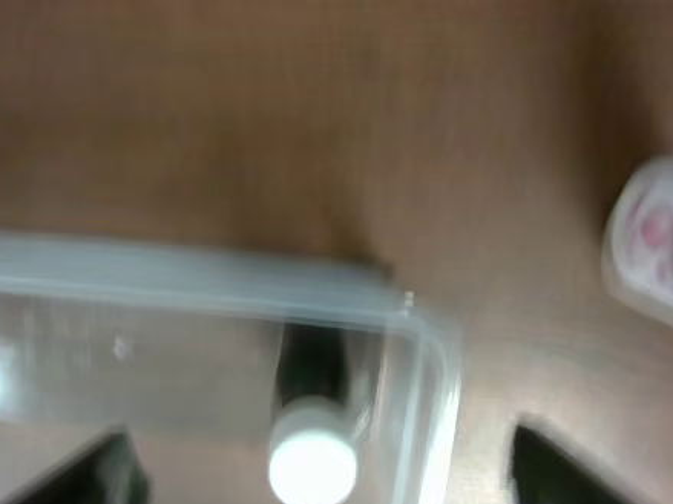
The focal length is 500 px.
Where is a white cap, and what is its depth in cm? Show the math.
Location: (311, 446)
Edges: (270, 454), (354, 454)
Apparent size = 354 - 270 = 84 px
Real size ≈ 2.9 cm
Distance = focal length × real size / apparent size = 500 × 2.9 / 84 = 17.3 cm
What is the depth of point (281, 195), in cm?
26.2
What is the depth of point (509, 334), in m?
0.27
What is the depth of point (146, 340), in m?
0.29
